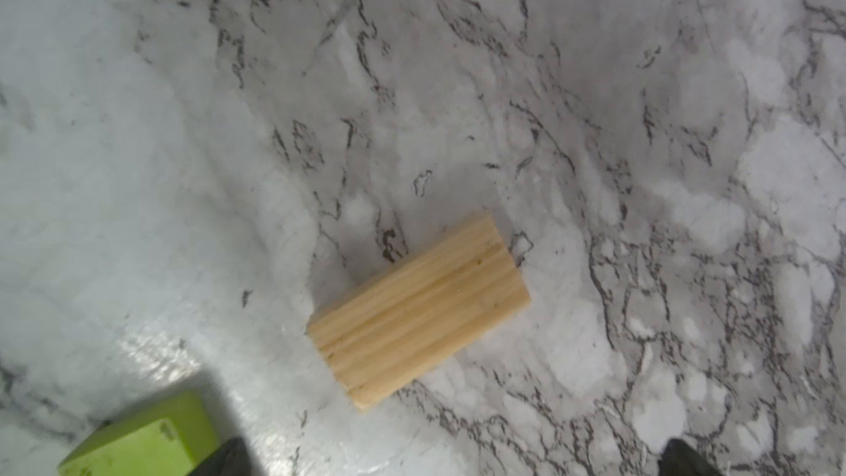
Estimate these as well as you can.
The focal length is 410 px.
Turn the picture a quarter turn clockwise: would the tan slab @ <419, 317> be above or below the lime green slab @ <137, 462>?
below
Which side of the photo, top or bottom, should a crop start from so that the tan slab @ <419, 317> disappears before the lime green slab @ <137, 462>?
top
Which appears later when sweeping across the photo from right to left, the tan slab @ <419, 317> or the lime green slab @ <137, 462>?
the lime green slab
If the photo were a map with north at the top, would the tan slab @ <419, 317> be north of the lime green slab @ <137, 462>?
yes
